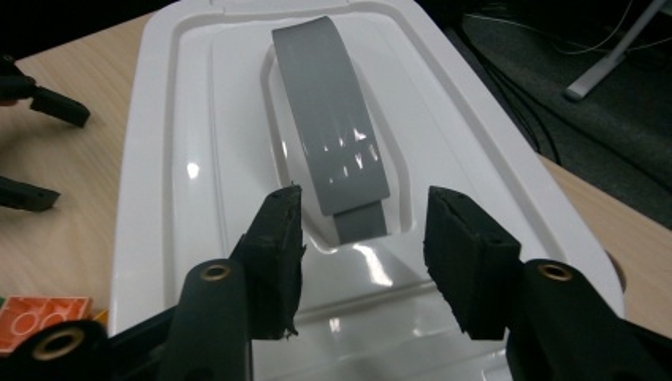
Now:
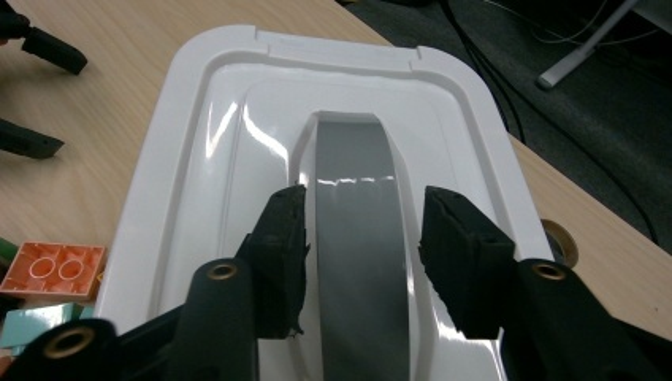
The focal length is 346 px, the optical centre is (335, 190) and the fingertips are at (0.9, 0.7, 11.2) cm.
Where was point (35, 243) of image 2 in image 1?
[20, 297]
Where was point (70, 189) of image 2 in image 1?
[66, 239]
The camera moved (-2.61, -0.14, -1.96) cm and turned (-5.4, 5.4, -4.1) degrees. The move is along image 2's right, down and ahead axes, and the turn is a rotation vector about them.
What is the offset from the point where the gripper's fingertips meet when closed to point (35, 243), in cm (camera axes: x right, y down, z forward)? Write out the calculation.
Match in image 1: (20, 297)
Lens distortion: small
Without the rotation = (20, 297) rotated by (5.4, -5.4, 4.1) degrees = (-43, 245)
Parallax in x = -43 - 35 = -78 px
Pixels from centre = -43 - 335 = -378 px
Depth = (focal length * move right - pixels from centre * move ahead) / parallax = (346 * (-2.61) - (-378) * (-1.96)) / (-78) = (-903.06 - 740.88) / (-78) = -1643.94 / (-78) = 21.1 cm
Right of the camera: about -18.5 cm
Down from the camera: about 3.3 cm
Offset = (right, down, depth) - fingertips = (-18.5, 3.3, 21.1) - (0.9, 0.7, 11.2) = (-19.4, 2.6, 9.9) cm
Between the fingers? no
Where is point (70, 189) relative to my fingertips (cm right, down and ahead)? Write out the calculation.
Match in image 1: (66, 239)
Lens distortion: small
Without the rotation = (66, 239) rotated by (5.4, -5.4, 4.1) degrees = (10, 187)
Parallax in x = 10 - 70 = -60 px
Pixels from centre = 10 - 335 = -325 px
Depth = (focal length * move right - pixels from centre * move ahead) / parallax = (346 * (-2.61) - (-325) * (-1.96)) / (-60) = (-903.06 - 637) / (-60) = -1540.06 / (-60) = 25.7 cm
Right of the camera: about -19.9 cm
Down from the camera: about 0.0 cm
Offset = (right, down, depth) - fingertips = (-19.9, 0.0, 25.7) - (0.9, 0.7, 11.2) = (-20.8, -0.7, 14.5) cm
Between the fingers? no
